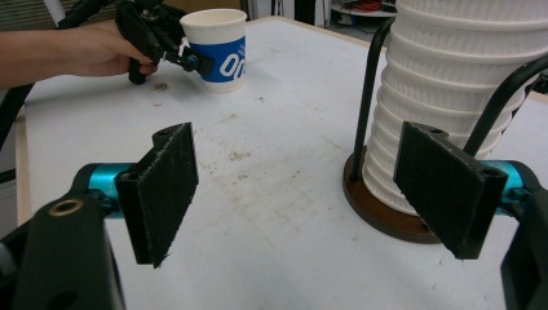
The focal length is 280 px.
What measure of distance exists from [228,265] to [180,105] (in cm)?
24.2

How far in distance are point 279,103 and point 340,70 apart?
5.18 inches

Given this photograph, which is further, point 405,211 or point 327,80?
point 327,80

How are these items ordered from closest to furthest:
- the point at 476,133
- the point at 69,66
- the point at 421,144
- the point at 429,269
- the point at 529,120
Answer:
the point at 421,144 < the point at 476,133 < the point at 429,269 < the point at 529,120 < the point at 69,66

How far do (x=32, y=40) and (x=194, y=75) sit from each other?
19.2cm

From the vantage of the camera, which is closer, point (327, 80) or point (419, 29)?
point (419, 29)

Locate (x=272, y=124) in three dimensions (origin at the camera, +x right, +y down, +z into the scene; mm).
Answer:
(-1, -35, 320)

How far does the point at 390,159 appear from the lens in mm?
188

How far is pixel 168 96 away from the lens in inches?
15.22

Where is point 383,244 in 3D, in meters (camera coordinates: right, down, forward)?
(0.077, 0.063, 0.196)

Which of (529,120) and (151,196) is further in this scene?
(529,120)

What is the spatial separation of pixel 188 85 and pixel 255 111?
0.129 metres

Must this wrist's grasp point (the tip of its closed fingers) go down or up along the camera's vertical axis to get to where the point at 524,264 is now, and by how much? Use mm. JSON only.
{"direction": "down", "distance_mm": 17}

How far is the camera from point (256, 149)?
0.287 m

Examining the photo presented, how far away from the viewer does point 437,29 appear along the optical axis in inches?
5.18

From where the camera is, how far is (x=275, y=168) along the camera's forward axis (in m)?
0.263

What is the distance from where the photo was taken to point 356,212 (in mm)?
218

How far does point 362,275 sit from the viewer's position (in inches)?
7.11

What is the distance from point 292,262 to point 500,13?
0.172m

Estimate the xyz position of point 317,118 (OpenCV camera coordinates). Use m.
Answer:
(0.051, -0.043, 0.325)

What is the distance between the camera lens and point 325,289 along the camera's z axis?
17.5 centimetres

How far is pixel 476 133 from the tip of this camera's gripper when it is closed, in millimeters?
98

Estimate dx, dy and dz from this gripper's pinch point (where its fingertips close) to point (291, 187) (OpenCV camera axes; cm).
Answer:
(0.7, 2.0, 13.1)

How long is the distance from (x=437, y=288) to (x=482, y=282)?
2.9 cm

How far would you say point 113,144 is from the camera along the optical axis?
0.307 m

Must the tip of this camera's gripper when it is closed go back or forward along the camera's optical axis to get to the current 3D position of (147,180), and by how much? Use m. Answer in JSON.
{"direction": "back", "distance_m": 0.038}

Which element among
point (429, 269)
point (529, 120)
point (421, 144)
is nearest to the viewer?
point (421, 144)
